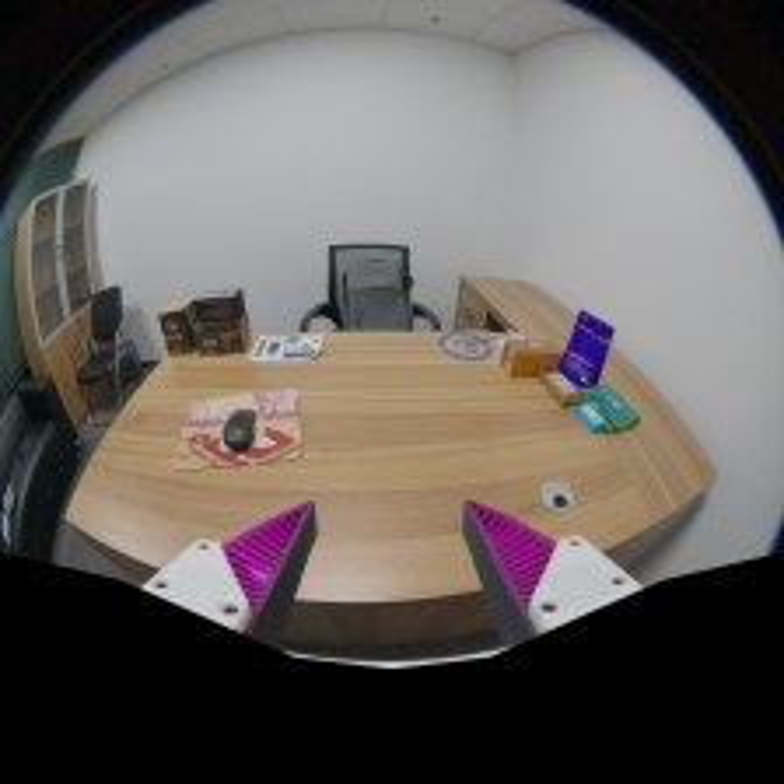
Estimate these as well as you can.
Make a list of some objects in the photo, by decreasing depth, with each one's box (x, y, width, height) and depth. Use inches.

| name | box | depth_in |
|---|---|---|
| wooden cabinet | [455, 276, 56, 56] | 56.3 |
| black office chair | [301, 245, 140, 87] | 55.5 |
| paper booklet | [248, 336, 74, 24] | 31.6 |
| black brown box | [192, 312, 60, 45] | 28.8 |
| black brown box | [500, 340, 64, 38] | 28.3 |
| blue packet | [560, 312, 56, 76] | 27.7 |
| black brown box | [158, 301, 38, 56] | 27.4 |
| black brown box | [192, 287, 53, 39] | 27.3 |
| green packet | [581, 385, 59, 45] | 24.8 |
| blue packet | [574, 402, 32, 28] | 23.0 |
| black computer mouse | [224, 410, 32, 42] | 20.0 |
| mouse pad | [175, 388, 126, 81] | 19.2 |

